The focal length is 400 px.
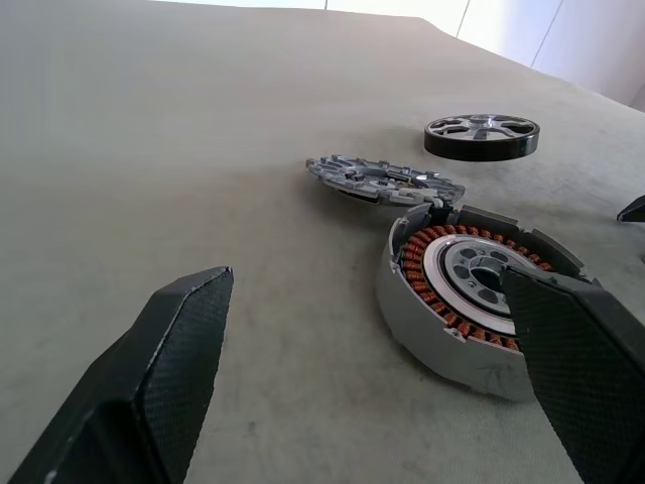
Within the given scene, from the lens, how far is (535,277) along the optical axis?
0.09 meters

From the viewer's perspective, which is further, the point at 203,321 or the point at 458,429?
the point at 458,429

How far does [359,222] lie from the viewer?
192 millimetres

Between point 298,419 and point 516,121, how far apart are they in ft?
0.83

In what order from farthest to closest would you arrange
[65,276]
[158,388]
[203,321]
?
[65,276] > [203,321] > [158,388]

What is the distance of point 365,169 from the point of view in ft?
0.73

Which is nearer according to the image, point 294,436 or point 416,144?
point 294,436

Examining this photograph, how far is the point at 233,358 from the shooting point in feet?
0.41

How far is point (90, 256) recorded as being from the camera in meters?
0.15

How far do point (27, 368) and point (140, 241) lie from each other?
2.42 inches

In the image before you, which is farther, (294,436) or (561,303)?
(294,436)

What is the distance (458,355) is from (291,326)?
0.182 feet

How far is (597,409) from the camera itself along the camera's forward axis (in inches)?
2.61

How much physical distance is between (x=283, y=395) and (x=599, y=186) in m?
0.27

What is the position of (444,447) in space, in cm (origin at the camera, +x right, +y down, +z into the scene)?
(3.5, 5.7, 11.2)

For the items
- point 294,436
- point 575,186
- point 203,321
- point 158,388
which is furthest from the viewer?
point 575,186

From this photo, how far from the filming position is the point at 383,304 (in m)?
0.15

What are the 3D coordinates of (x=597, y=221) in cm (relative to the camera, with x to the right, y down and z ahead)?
(16.1, -1.4, 23.2)

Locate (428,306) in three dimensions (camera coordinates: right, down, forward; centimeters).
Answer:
(3.5, 2.0, 13.2)

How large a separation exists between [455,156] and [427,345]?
0.532 ft

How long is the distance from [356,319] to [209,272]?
6.9 cm

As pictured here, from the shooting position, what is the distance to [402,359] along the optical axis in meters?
0.14

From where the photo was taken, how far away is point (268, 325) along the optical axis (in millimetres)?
138
